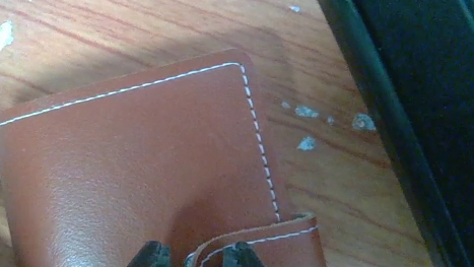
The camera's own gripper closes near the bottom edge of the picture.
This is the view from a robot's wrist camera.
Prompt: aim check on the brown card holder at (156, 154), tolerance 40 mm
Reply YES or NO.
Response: YES

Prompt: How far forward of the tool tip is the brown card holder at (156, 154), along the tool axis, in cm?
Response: 3.0 cm

